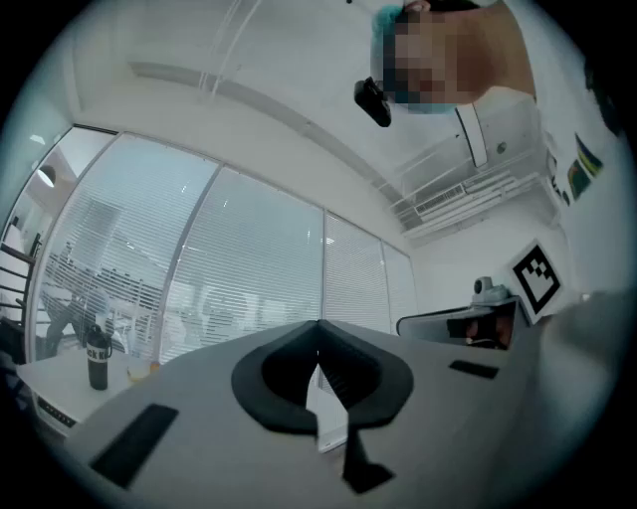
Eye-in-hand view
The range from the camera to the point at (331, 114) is 1.59 metres.
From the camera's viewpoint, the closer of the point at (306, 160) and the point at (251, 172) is the point at (251, 172).
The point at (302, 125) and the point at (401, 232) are 2.70 metres apart.
